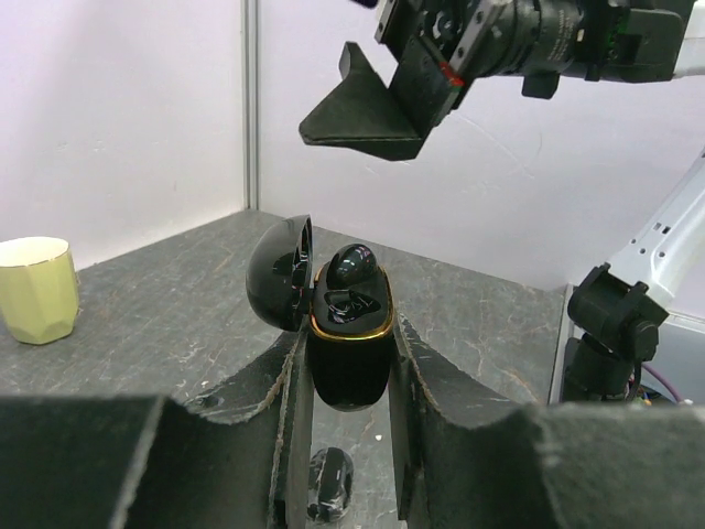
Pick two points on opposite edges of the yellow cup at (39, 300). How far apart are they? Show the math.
Physical span ≈ 12.7 cm
Opposite edges: (39, 237), (39, 344)
Span in pixels = 344 - 237 = 107 px
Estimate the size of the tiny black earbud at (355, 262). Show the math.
Physical span ≈ 1.6 cm
Opposite edges: (326, 277), (373, 254)
Span in pixels = sqrt((373 - 326)^2 + (277 - 254)^2) = 52 px
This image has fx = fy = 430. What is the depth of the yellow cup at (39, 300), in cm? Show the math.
Distance from the camera = focal length * physical span / span in pixels = 430 * 12.7 / 107 = 51.0 cm
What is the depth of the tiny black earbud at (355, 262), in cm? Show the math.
Distance from the camera = focal length * physical span / span in pixels = 430 * 1.6 / 52 = 13.2 cm
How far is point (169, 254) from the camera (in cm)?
76.5
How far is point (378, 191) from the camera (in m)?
0.899
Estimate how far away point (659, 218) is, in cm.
45.2
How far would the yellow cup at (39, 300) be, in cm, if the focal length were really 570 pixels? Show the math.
Distance from the camera = focal length * physical span / span in pixels = 570 * 12.7 / 107 = 67.7 cm
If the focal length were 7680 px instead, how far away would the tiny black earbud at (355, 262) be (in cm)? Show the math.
Distance from the camera = focal length * physical span / span in pixels = 7680 * 1.6 / 52 = 236.3 cm
